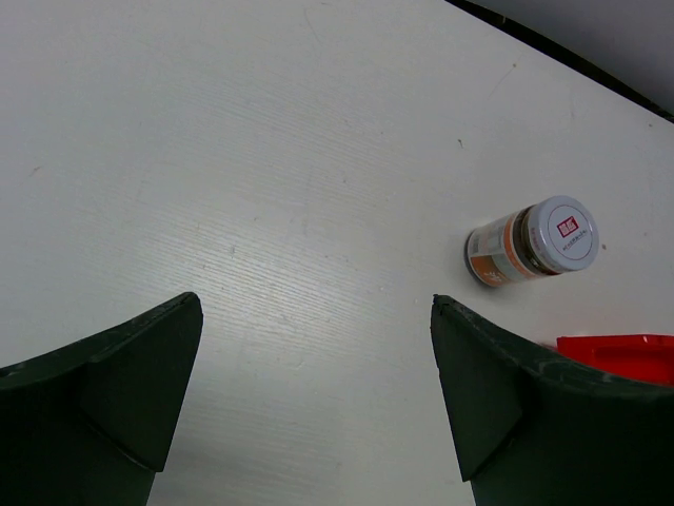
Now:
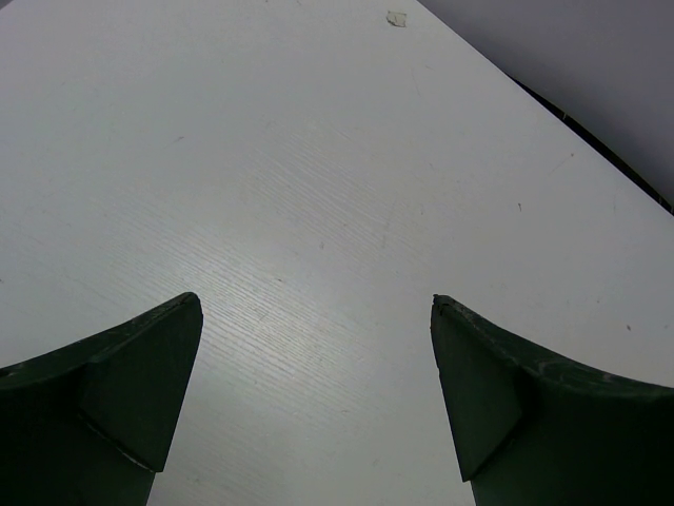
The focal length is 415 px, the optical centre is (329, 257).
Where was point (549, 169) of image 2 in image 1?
[490, 90]
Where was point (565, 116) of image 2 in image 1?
[504, 20]
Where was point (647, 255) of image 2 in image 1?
[616, 161]
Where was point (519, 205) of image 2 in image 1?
[460, 141]
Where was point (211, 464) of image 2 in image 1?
out of view
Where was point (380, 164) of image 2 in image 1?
[287, 137]
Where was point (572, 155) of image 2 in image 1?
[516, 66]
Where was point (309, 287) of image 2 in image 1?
[227, 299]
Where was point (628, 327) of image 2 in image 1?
[603, 247]
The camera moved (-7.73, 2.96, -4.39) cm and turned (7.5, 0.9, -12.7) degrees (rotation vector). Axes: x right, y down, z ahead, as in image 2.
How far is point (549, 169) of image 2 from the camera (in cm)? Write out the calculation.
Match in image 1: (490, 90)
Lens distortion: small
With the camera's turn undone = (490, 90) rotated by (-7.5, -0.9, 12.7) degrees = (502, 187)
Disparity in x = 502 - 549 = -47 px
Pixels from centre = 502 - 329 = 173 px
Depth = (focal length · move right - pixels from centre · move ahead) / disparity = (415 · (-7.73) - 173 · (-4.39)) / (-47) = (-3207.95 - (-759.47)) / (-47) = -2448.48 / (-47) = 52.1 cm
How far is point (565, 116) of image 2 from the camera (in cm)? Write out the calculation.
Match in image 1: (504, 20)
Lens distortion: small
With the camera's turn undone = (504, 20) rotated by (-7.5, -0.9, 12.7) degrees = (526, 128)
Disparity in x = 526 - 565 = -39 px
Pixels from centre = 526 - 329 = 197 px
Depth = (focal length · move right - pixels from centre · move ahead) / disparity = (415 · (-7.73) - 197 · (-4.39)) / (-39) = (-3207.95 - (-864.83)) / (-39) = -2343.12 / (-39) = 60.1 cm
